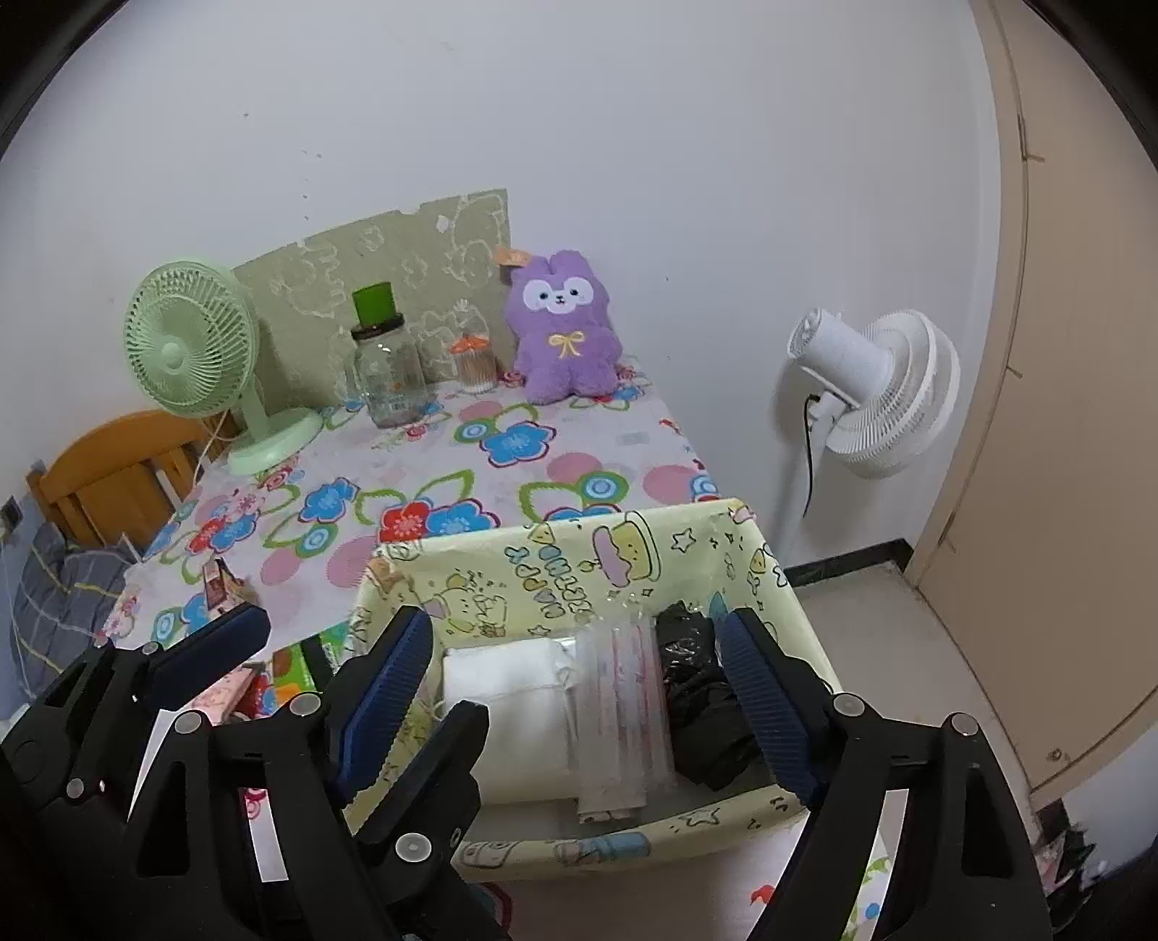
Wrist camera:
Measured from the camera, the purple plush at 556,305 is 52.5 centimetres away.
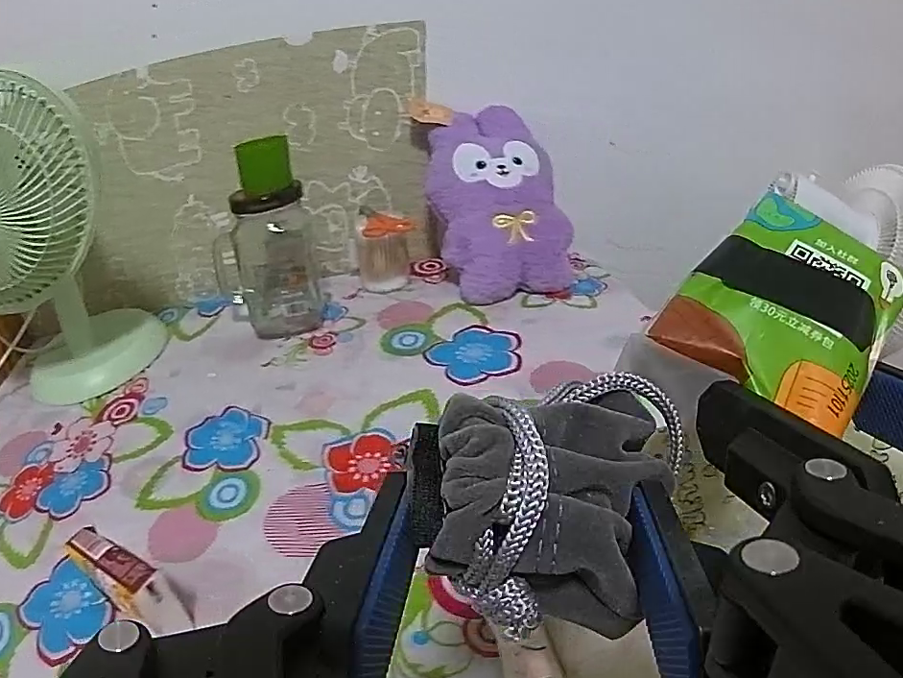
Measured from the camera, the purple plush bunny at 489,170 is 58.0 centimetres away.
